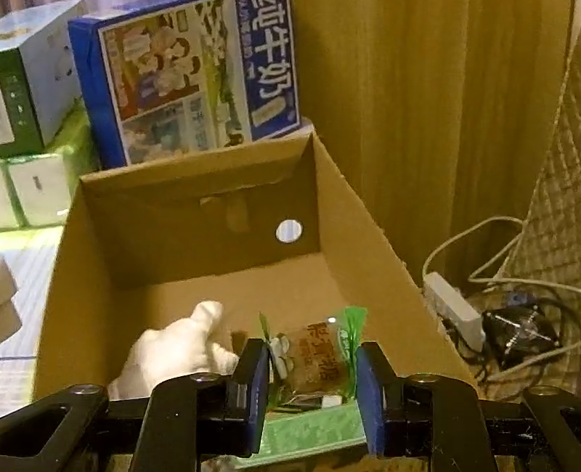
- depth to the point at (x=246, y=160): 46.7 centimeters.
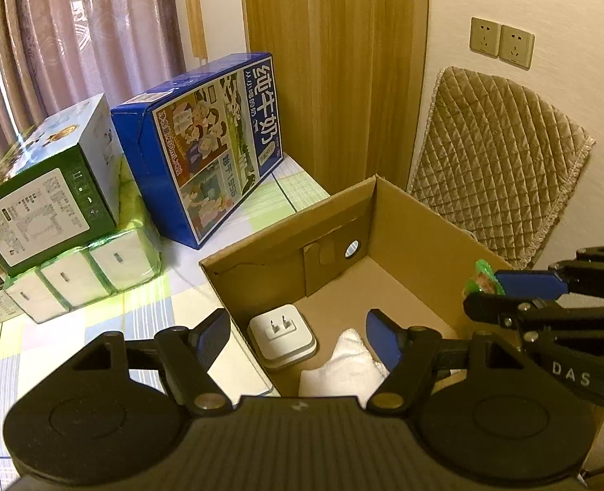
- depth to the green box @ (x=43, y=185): 24.6 centimeters.
